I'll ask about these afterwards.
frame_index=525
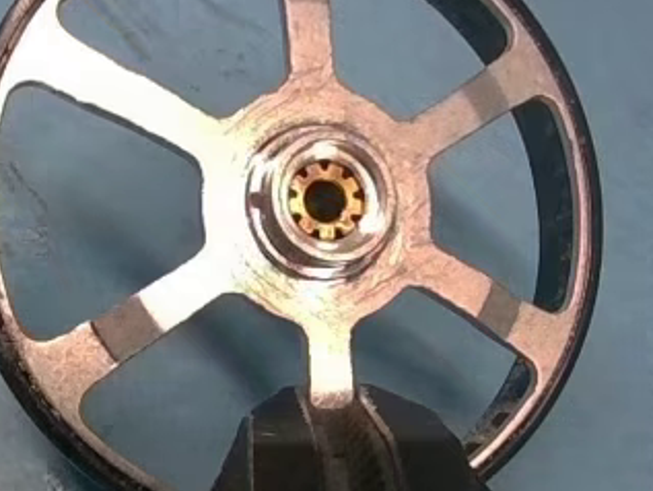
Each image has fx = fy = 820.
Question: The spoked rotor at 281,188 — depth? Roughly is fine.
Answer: 99 millimetres.

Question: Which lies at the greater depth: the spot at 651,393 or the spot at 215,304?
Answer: The spot at 651,393.

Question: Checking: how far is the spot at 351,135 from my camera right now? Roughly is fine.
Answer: 102 millimetres.

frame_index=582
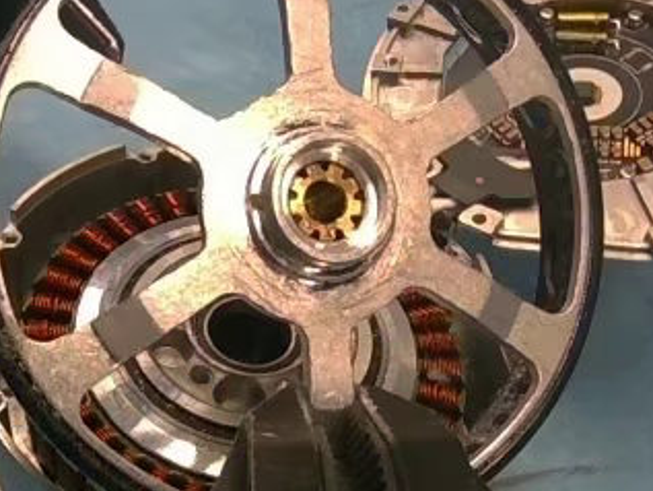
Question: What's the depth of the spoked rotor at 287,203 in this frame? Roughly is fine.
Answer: 99 millimetres.

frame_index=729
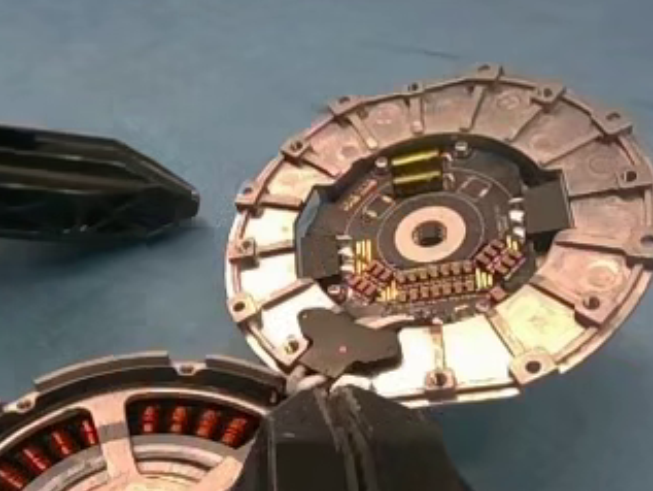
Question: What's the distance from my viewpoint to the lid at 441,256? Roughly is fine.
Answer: 183 millimetres.

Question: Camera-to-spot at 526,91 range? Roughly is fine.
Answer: 201 millimetres.

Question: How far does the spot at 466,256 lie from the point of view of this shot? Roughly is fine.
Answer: 181 millimetres.

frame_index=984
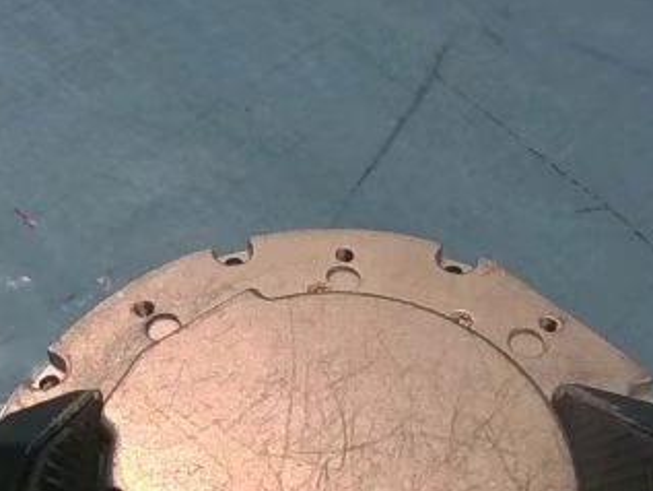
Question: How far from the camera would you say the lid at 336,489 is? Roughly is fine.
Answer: 91 millimetres.

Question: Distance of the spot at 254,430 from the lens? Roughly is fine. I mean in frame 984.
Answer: 97 millimetres.

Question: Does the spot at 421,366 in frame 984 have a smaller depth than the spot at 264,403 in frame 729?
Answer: Yes.

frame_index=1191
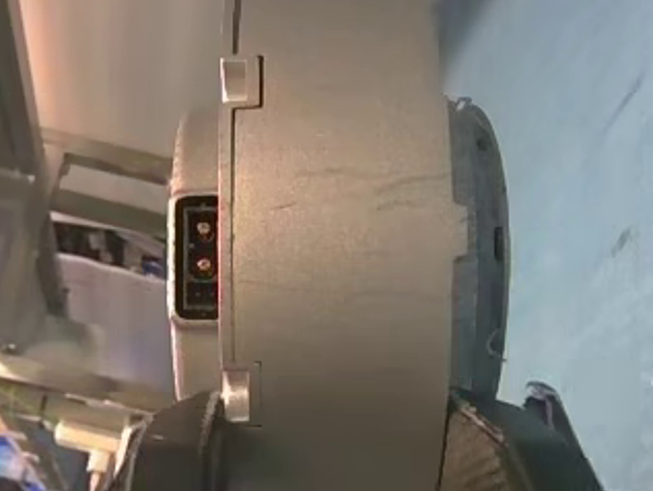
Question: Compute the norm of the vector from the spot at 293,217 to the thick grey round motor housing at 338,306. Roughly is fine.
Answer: 11 millimetres.

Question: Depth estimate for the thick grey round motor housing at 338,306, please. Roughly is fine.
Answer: 91 millimetres.

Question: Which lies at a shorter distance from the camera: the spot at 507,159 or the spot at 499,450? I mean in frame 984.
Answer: The spot at 499,450.

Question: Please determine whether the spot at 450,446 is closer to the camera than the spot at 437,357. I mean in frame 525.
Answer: Yes.

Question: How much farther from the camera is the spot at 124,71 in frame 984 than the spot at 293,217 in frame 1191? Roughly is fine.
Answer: 120 millimetres.

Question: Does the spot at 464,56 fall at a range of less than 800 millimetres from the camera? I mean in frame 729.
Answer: Yes.

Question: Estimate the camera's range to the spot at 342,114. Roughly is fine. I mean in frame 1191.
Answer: 99 millimetres.

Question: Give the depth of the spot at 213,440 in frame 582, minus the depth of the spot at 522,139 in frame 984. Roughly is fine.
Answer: -84 millimetres.

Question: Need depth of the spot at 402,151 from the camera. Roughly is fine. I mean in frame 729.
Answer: 203 millimetres.

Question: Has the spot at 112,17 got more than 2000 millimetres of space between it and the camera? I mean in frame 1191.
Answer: No.

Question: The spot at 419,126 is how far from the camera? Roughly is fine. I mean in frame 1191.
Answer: 98 millimetres.

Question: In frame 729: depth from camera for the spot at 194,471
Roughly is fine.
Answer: 156 millimetres.

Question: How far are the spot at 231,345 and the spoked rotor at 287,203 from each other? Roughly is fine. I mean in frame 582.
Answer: 36 millimetres.

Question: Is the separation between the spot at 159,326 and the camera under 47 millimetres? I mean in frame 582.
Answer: No.

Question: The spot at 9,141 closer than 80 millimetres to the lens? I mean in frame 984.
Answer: No.

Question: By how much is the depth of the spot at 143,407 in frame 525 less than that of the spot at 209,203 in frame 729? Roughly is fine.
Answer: 154 millimetres.

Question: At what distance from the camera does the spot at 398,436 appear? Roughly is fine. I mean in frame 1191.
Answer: 92 millimetres.

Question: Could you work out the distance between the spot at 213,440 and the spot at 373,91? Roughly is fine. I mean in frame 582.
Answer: 98 millimetres.

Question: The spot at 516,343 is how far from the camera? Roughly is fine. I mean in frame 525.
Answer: 105 millimetres.

